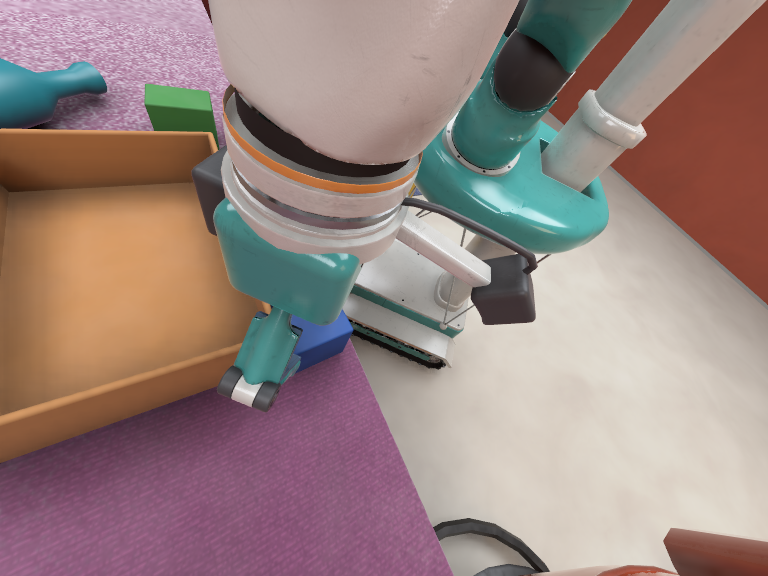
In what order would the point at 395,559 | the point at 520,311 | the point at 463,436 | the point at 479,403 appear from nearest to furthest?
1. the point at 520,311
2. the point at 395,559
3. the point at 463,436
4. the point at 479,403

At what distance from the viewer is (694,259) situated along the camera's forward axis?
2496 millimetres

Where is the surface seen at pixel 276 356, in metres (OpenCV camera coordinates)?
(-0.052, 0.033, 0.137)

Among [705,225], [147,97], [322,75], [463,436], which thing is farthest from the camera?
[705,225]

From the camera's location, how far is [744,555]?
0.686 feet

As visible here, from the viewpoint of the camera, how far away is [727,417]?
5.094ft

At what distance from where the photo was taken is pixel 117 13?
445 mm

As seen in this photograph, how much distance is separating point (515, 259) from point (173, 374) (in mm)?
198

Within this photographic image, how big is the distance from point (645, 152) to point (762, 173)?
839 mm

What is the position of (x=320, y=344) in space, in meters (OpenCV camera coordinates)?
(-0.047, 0.042, 0.207)

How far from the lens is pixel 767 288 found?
242.3 centimetres

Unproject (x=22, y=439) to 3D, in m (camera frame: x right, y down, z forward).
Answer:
(-0.195, 0.082, 0.152)

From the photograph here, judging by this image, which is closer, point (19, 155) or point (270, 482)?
point (270, 482)

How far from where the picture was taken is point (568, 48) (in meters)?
0.332

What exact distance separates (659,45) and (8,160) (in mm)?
836

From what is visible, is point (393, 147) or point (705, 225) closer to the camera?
point (393, 147)

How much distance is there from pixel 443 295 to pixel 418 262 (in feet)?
0.663

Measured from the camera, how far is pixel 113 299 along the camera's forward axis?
22.3cm

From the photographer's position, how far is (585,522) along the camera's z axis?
40.88 inches

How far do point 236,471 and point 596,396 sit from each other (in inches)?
65.95

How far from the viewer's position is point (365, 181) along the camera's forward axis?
8.5 centimetres

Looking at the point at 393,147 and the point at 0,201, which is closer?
the point at 393,147

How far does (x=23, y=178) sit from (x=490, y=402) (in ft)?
4.386
